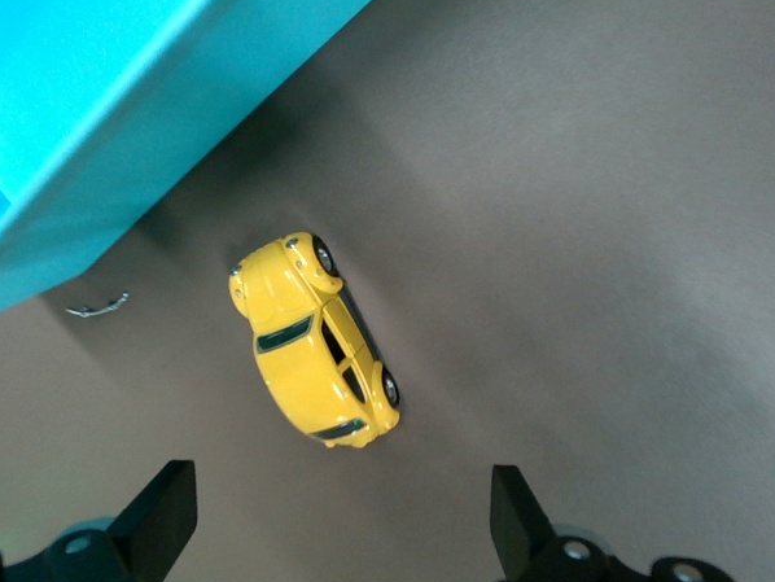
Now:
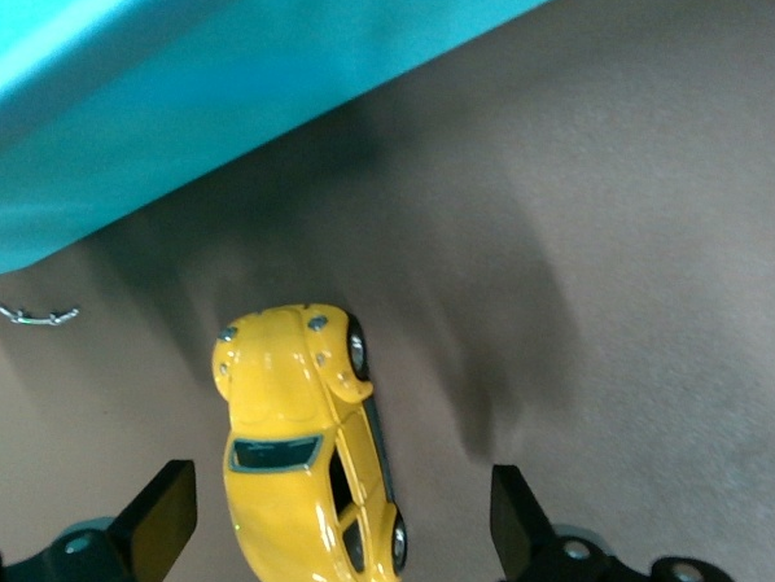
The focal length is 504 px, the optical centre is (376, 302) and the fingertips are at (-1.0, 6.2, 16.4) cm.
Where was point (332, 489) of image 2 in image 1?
[327, 345]
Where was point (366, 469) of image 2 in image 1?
[350, 334]
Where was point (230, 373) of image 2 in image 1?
[243, 295]
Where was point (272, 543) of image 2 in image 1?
[295, 391]
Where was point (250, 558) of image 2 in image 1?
[283, 407]
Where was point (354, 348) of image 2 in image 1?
[322, 256]
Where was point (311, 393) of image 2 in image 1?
[298, 289]
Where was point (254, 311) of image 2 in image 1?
[250, 252]
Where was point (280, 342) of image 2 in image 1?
[270, 262]
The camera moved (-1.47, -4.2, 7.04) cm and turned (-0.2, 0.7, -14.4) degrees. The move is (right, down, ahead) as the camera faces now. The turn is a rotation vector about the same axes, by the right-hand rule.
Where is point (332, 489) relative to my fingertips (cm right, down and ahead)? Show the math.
In image 1: (327, 345)
Lens distortion: small
With the camera's turn undone = (327, 345) rotated by (0.2, -0.7, 14.4) degrees = (312, 329)
Parallax in y = 329 − 489 = -160 px
Pixels from centre = 329 − 302 = 27 px
Depth = (focal length × move down − pixels from centre × move ahead) ÷ parallax = (504 × (-4.2) − 27 × 7.04) ÷ (-160) = (-2116.8 − 190.08) ÷ (-160) = -2306.88 ÷ (-160) = 14.4 cm
Right of the camera = (x − centre x) × depth ÷ focal length = (332 − 376) × 14.4 ÷ 504 = -1.3 cm
Down from the camera = (y − centre y) × depth ÷ focal length = (489 − 302) × 14.4 ÷ 504 = 5.3 cm
From the fingertips = (right, down, depth) − fingertips = (-1.3, 5.3, 14.4) − (-1.0, 6.2, 16.4) = (-0.3, -0.9, -2.0) cm
Would closing now pinch that exact spot? maybe
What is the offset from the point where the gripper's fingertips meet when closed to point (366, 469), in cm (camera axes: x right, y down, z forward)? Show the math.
In image 1: (350, 334)
Lens distortion: small
With the camera's turn undone = (350, 334) rotated by (0.2, -0.7, 14.4) degrees = (337, 324)
Parallax in y = 324 − 469 = -145 px
Pixels from centre = 324 − 302 = 22 px
Depth = (focal length × move down − pixels from centre × move ahead) ÷ parallax = (504 × (-4.2) − 22 × 7.04) ÷ (-145) = (-2116.8 − 154.88) ÷ (-145) = -2271.68 ÷ (-145) = 15.7 cm
Right of the camera = (x − centre x) × depth ÷ focal length = (366 − 376) × 15.7 ÷ 504 = -0.3 cm
Down from the camera = (y − centre y) × depth ÷ focal length = (469 − 302) × 15.7 ÷ 504 = 5.2 cm
From the fingertips = (right, down, depth) − fingertips = (-0.3, 5.2, 15.7) − (-1.0, 6.2, 16.4) = (0.7, -1.0, -0.7) cm
Would closing now pinch that exact spot? maybe
